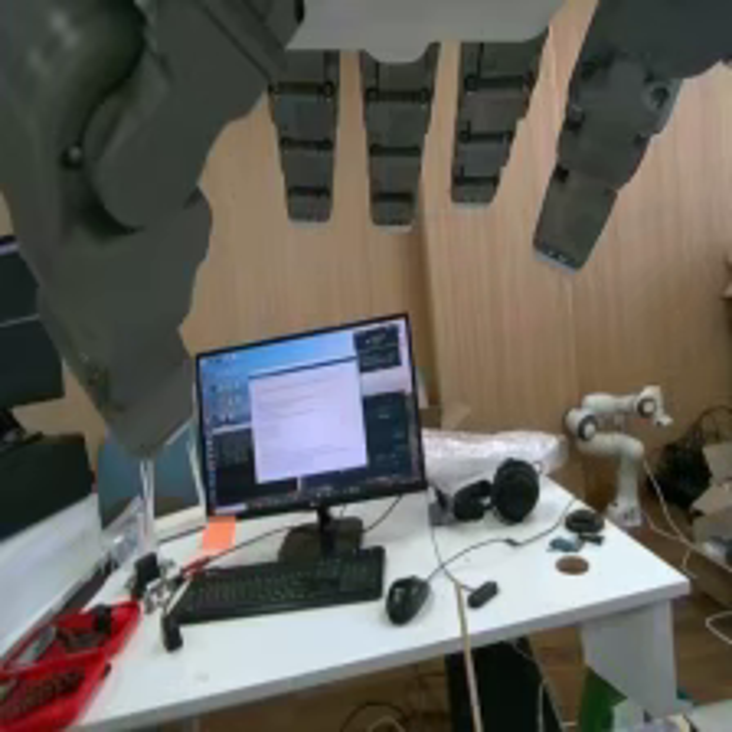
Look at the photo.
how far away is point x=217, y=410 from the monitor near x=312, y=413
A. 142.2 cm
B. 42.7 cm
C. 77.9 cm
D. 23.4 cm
D

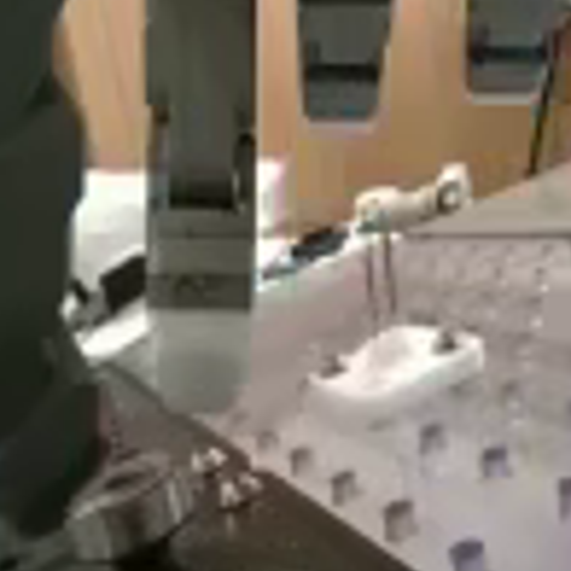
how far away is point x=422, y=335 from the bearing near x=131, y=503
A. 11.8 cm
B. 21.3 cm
A

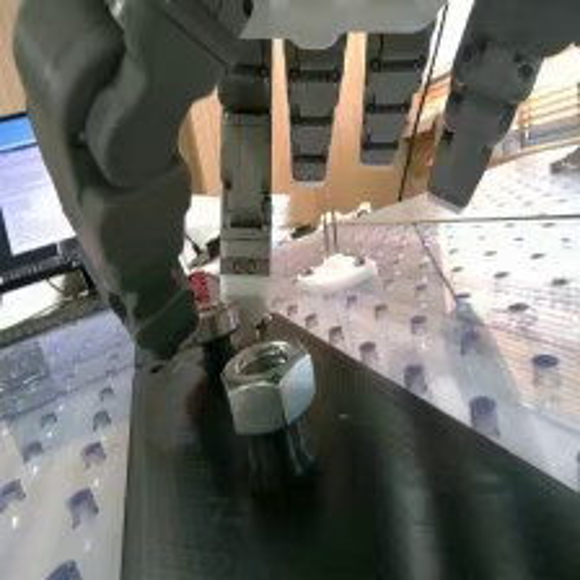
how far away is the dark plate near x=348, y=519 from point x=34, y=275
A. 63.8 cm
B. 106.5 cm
B

